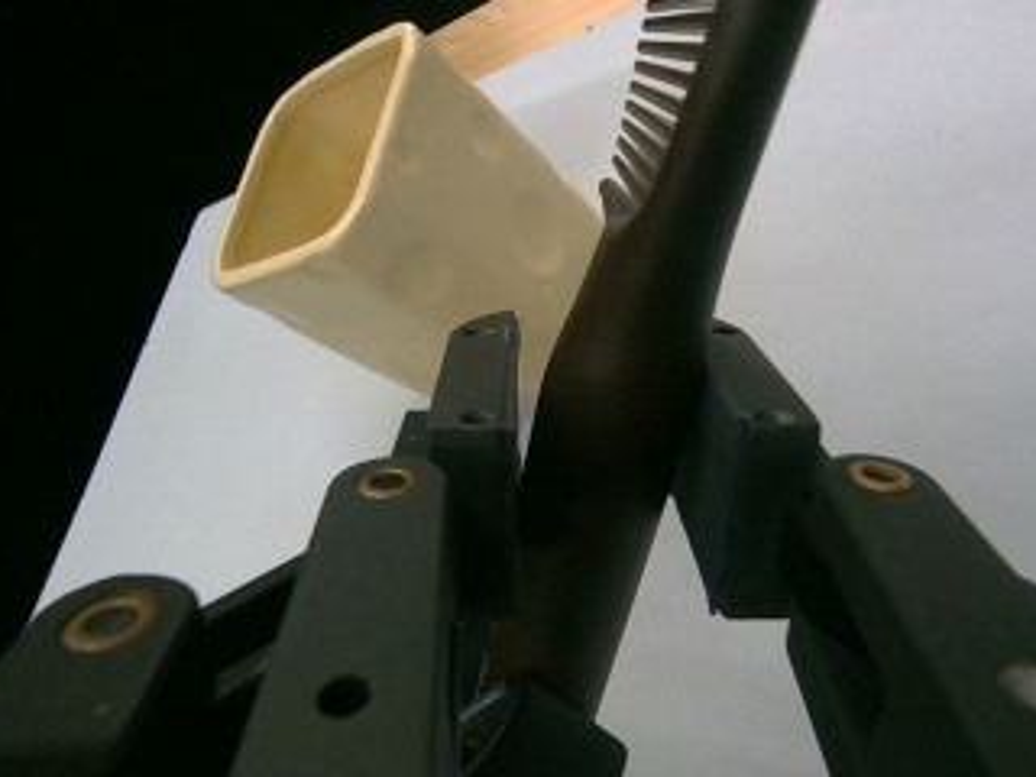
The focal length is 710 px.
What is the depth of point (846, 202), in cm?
22.3
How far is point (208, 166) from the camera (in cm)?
118.8
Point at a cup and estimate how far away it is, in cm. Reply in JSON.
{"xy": [393, 208], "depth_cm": 19.0}
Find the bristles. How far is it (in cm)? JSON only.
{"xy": [658, 98], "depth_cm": 9.1}
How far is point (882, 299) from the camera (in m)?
0.20
